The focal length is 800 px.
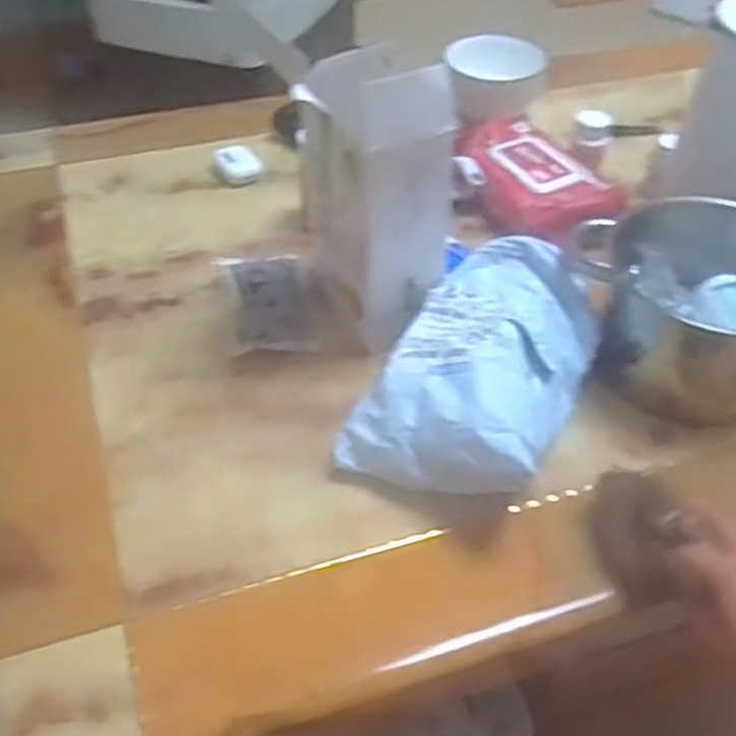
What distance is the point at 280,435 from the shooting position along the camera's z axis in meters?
0.643

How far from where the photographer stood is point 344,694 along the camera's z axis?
51.0 centimetres

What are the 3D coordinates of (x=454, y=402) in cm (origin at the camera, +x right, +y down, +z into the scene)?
(6.1, 2.4, 56.5)

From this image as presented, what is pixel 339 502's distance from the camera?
0.604 metres

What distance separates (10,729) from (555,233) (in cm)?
61.1

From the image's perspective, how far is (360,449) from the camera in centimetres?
60.0

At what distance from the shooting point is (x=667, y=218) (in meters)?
0.696

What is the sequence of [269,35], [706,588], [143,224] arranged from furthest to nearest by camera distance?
[269,35] → [143,224] → [706,588]

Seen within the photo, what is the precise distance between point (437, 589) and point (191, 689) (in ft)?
0.569

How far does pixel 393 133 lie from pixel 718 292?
1.066 ft

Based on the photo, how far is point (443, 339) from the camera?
62.9cm

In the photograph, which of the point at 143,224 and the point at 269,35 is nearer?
the point at 143,224

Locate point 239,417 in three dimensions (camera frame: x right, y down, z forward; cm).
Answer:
(-10.5, 4.1, 65.4)

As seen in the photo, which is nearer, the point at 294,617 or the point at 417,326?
the point at 294,617

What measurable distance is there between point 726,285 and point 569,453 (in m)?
0.215

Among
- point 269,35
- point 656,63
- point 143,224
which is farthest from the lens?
point 269,35

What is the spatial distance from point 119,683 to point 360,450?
22.9cm

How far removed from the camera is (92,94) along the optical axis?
1.987 m

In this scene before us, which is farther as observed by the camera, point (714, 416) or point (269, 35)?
point (269, 35)

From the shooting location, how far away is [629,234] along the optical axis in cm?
69.6

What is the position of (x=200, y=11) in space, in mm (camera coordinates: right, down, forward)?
(-306, -649, 1505)

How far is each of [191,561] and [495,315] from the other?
29.7 cm

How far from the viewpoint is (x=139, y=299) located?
761 millimetres
